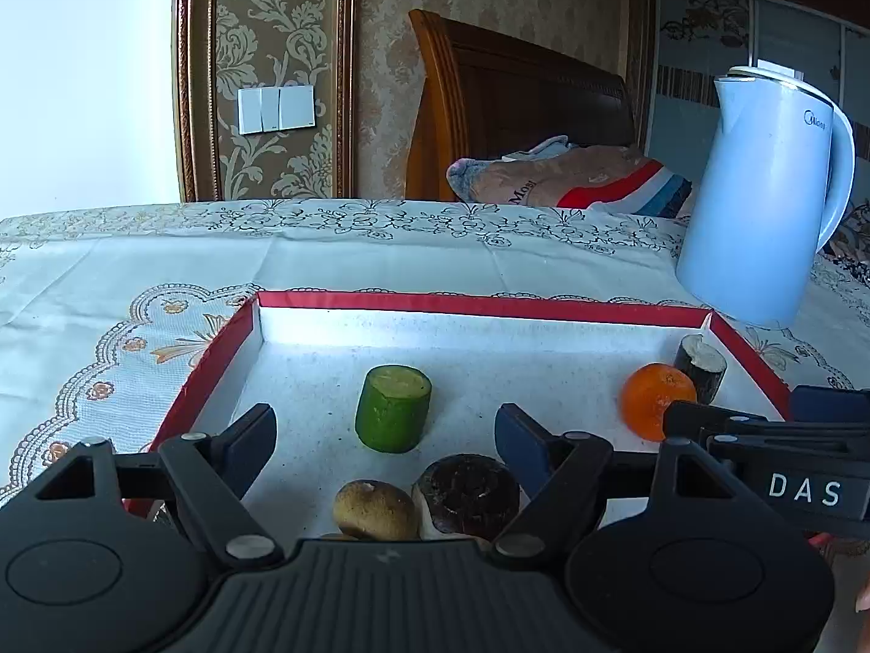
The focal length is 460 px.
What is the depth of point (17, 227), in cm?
48.9
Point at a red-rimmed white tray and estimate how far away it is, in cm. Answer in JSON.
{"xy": [483, 303], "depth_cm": 27.3}
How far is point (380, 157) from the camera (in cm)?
115.9
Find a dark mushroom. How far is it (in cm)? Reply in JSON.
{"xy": [467, 494], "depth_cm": 15.8}
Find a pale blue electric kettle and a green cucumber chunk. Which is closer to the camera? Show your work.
Pale blue electric kettle: pixel (759, 199), depth ≈ 30.0 cm
Green cucumber chunk: pixel (392, 408), depth ≈ 19.7 cm
Depths: 19.7 < 30.0
Answer: green cucumber chunk
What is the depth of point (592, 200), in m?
1.033
